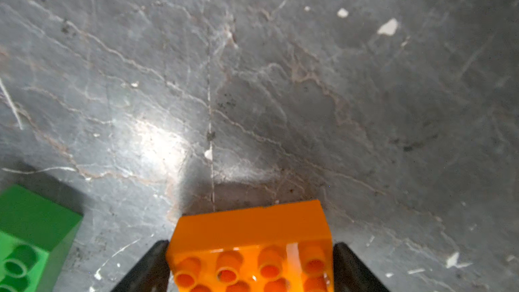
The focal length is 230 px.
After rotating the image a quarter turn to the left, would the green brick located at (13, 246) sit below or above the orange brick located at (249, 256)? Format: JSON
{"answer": "below"}
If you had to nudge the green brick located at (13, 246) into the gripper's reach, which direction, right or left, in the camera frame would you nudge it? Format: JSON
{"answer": "right"}
